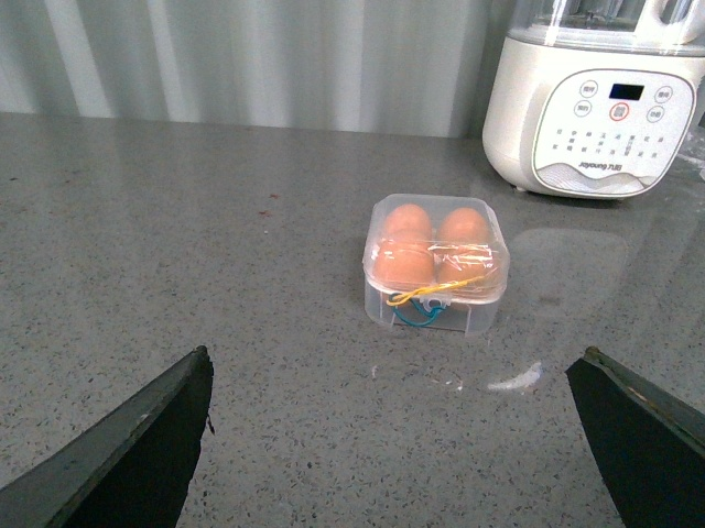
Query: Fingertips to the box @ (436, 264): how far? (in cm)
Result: 20.0
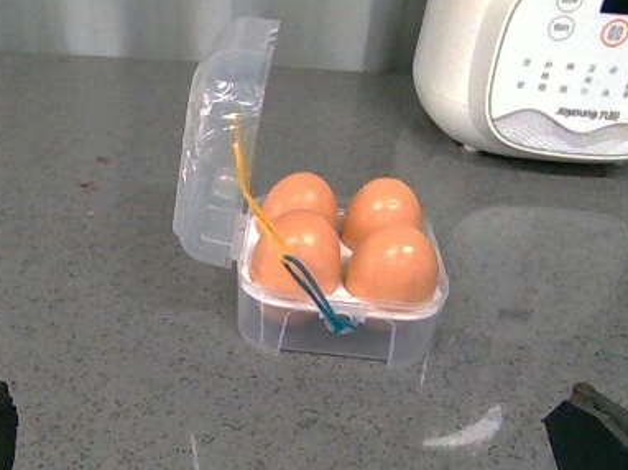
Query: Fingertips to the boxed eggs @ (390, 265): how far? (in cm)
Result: 20.4
